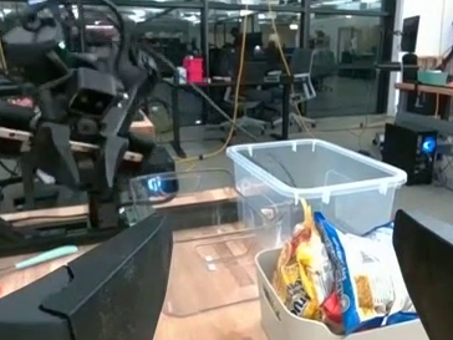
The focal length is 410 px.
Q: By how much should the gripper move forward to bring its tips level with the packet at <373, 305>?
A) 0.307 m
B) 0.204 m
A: B
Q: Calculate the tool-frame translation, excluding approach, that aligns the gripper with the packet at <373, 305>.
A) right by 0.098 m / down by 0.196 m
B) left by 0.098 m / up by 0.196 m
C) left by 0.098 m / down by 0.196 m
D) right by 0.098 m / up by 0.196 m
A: A
